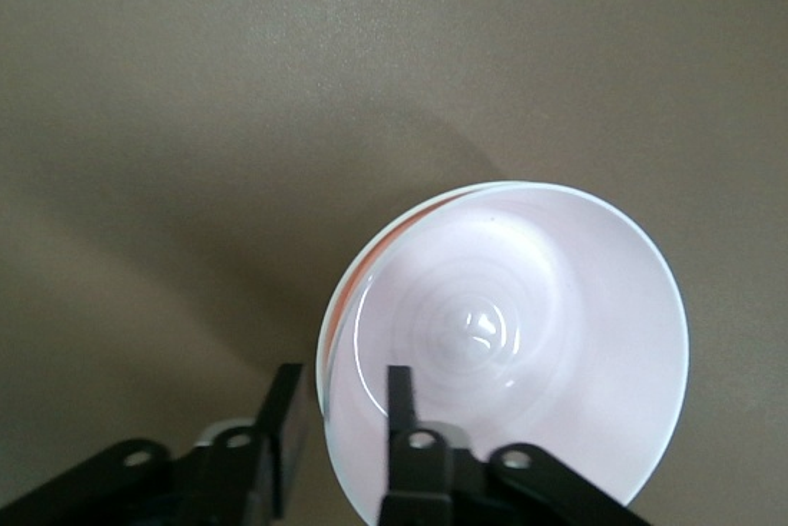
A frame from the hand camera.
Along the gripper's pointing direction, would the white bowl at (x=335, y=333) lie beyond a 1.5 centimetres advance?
yes
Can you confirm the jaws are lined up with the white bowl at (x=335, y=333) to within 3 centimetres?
yes
